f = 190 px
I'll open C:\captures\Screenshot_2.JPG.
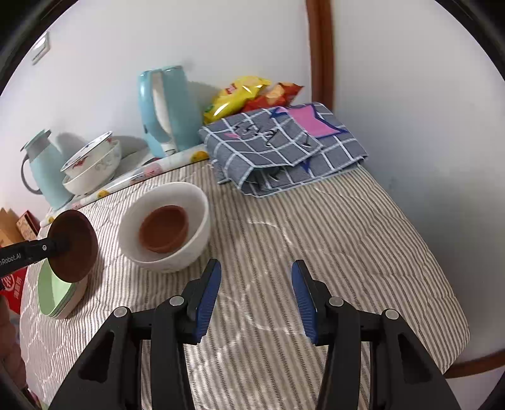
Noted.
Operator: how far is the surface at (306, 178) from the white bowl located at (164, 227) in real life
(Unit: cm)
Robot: 22.8 centimeters.
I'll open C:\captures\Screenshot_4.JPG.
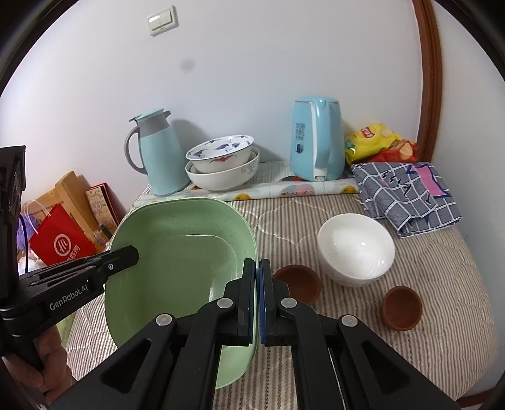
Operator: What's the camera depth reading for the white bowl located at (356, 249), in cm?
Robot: 28.7 centimeters.
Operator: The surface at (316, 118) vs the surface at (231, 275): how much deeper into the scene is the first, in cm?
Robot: 18.7 centimeters.
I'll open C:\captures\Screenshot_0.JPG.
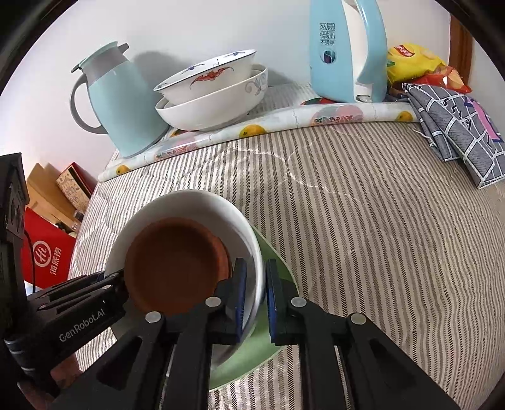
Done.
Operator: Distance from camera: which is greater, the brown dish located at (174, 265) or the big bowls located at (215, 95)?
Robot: The big bowls.
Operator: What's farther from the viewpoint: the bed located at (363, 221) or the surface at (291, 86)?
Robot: The surface at (291, 86).
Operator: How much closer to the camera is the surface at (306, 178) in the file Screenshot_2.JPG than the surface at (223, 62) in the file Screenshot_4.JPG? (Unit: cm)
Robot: 9.6 centimeters.
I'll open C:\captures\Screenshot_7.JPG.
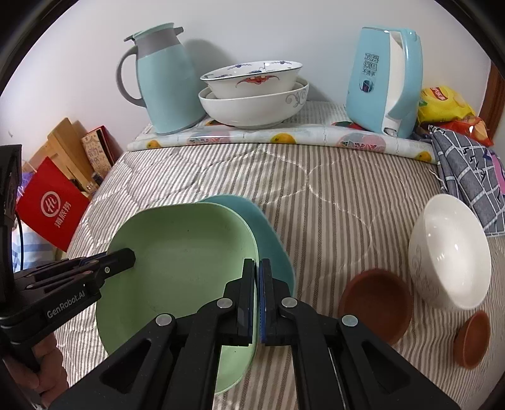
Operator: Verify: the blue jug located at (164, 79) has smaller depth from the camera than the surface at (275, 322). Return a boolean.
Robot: False
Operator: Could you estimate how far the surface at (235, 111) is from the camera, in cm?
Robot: 25.3 centimeters.
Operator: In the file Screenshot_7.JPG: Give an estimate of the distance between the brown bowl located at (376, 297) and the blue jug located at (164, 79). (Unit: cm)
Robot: 44.5 centimeters.
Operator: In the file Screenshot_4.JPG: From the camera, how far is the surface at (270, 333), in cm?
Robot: 6.4 centimeters.
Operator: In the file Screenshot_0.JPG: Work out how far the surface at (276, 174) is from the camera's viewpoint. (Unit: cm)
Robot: 21.8 centimeters.
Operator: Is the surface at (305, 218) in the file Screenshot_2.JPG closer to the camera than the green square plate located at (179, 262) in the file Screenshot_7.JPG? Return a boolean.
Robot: False
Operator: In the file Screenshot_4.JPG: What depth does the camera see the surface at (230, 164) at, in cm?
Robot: 42.9 centimeters.
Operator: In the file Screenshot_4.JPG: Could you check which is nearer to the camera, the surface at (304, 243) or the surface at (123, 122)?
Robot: The surface at (304, 243).
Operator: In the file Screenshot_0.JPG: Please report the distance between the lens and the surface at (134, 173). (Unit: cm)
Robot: 29.7 centimeters.
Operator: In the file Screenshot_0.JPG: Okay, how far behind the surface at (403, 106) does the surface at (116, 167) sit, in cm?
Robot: 8.6 centimeters.
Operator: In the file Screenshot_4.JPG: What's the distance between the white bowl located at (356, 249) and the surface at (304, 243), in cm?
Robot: 9.7 centimeters.
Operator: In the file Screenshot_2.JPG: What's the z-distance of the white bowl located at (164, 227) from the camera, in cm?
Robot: 23.0 centimeters.
